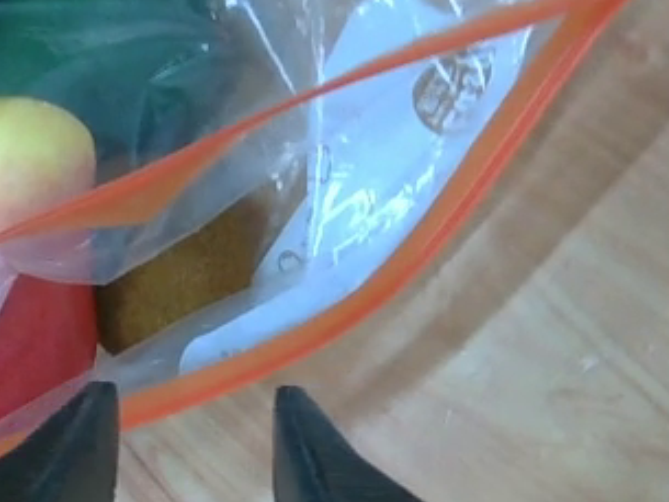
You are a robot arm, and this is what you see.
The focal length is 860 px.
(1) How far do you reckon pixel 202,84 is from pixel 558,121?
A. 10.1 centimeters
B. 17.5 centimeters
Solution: A
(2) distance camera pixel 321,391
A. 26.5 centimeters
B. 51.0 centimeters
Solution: A
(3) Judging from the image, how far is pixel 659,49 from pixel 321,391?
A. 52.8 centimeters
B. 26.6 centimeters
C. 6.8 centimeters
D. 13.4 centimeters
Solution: D
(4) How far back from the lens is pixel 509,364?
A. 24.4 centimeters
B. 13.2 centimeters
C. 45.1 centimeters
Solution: A
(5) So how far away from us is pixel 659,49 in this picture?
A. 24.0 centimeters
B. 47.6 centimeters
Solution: A
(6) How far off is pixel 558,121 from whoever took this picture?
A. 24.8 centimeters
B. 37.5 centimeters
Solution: A
